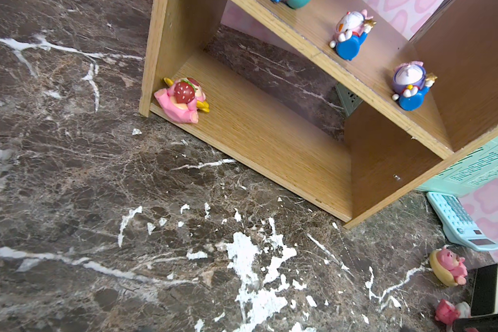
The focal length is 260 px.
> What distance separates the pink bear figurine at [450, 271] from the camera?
approx. 43.9 centimetres
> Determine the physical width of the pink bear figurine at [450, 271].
approx. 5.1 centimetres
